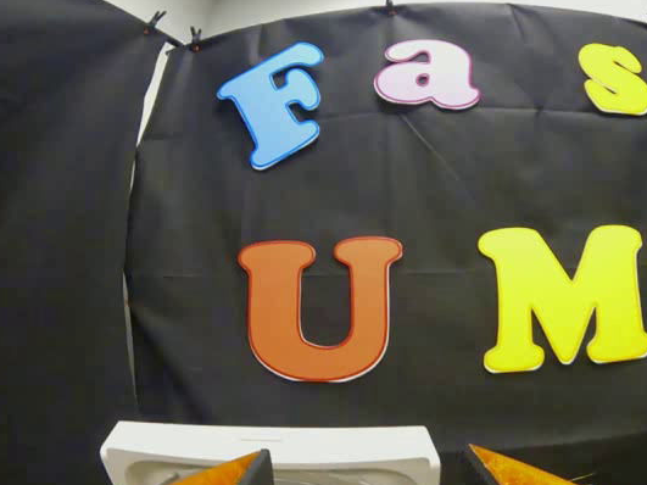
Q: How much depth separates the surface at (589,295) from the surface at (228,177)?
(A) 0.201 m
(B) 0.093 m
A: (A) 0.201 m
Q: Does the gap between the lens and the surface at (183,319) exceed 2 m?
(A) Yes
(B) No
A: (B) No
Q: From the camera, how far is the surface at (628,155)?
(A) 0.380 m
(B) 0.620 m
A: (B) 0.620 m
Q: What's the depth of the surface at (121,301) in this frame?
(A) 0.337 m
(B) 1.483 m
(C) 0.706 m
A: (C) 0.706 m
